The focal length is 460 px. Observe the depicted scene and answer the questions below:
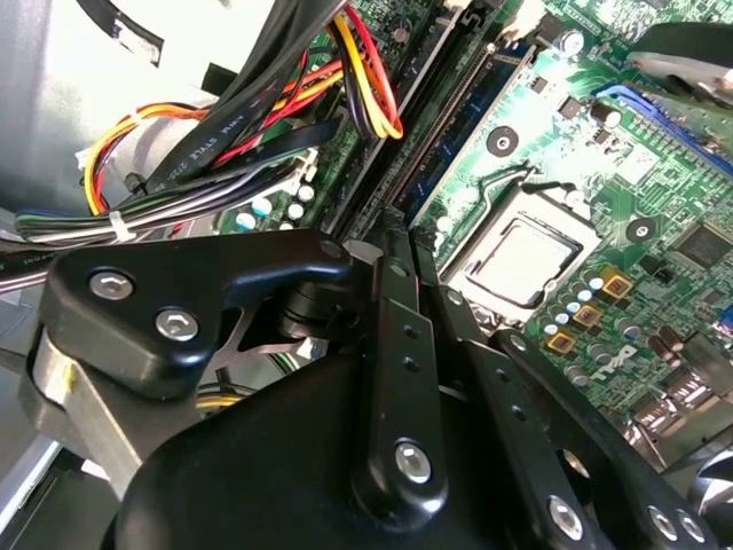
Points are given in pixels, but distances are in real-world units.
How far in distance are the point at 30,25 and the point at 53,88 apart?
22mm

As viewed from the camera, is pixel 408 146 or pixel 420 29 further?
pixel 408 146

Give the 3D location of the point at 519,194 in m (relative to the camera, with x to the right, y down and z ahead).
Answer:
(0.060, -0.031, 0.177)

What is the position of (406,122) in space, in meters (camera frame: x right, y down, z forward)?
(0.015, -0.054, 0.163)

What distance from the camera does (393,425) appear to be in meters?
0.07

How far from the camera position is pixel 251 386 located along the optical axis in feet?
0.82

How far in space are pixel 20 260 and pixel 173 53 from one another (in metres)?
0.07

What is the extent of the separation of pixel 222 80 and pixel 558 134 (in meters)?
0.12

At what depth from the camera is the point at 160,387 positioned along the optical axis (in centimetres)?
6.9

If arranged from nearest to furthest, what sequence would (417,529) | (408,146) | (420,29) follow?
(417,529) < (420,29) < (408,146)

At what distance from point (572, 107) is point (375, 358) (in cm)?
13.1

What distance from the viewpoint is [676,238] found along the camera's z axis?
0.19 metres

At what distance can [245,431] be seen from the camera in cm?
6.5

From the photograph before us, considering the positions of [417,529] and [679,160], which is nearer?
[417,529]

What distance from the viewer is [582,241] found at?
0.19 m

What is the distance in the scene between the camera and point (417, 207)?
18.2cm

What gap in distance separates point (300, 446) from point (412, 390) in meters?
0.02

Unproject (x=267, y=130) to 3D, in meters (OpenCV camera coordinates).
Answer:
(-0.025, -0.037, 0.119)

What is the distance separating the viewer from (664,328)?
216mm

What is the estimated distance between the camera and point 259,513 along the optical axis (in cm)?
5.5

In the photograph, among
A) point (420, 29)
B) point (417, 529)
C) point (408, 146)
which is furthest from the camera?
point (408, 146)

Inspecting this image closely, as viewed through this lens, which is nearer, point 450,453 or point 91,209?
point 450,453

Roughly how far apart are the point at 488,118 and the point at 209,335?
13.2 cm
